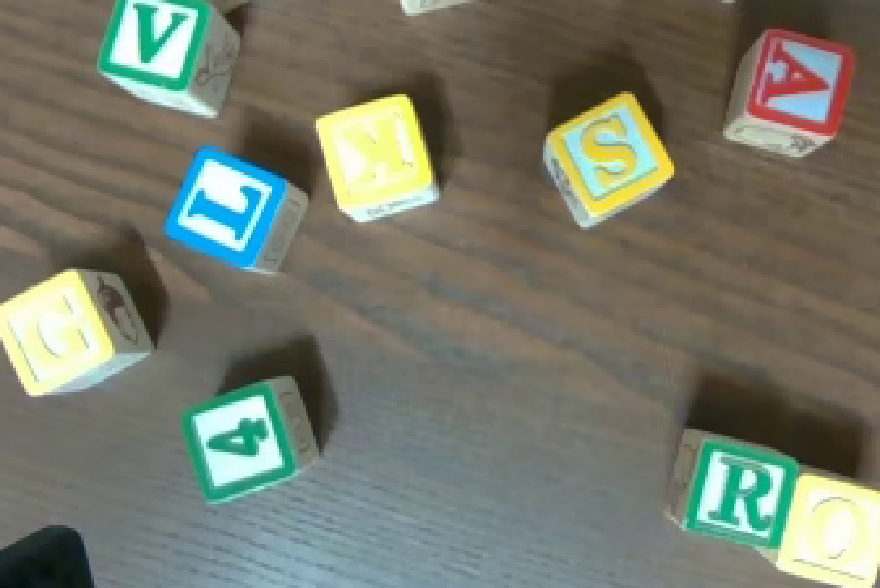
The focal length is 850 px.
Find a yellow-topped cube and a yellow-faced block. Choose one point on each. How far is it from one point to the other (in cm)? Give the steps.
Yellow-topped cube: at (604, 155), depth ≈ 25.9 cm
Yellow-faced block: at (842, 510), depth ≈ 25.1 cm
Offset across the image ≈ 12.7 cm
Depth offset = 25.9 − 25.1 = 0.8 cm
Straight-line distance = √(offset across the image² + depth offset²) = √(12.7² + 0.8²) = 12.7 cm
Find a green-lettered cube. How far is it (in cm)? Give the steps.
Position in the image: (249, 432)
Opposite edges: (193, 458), (310, 419)
Apparent span = √((310 − 193)² + (458 − 419)²) = 123 px
Actual span ≈ 3.7 cm
Depth = focal length × actual span ÷ apparent span = 850 × 3.7 ÷ 123 = 25.6 cm
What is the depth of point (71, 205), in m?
0.290
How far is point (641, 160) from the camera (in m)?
0.259
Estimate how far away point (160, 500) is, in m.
0.283
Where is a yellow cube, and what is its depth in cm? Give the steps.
Position in the image: (372, 137)
Opposite edges: (361, 105), (392, 213)
Apparent span = √((392 − 361)² + (213 − 105)²) = 112 px
Actual span ≈ 3.4 cm
Depth = focal length × actual span ÷ apparent span = 850 × 3.4 ÷ 112 = 25.8 cm
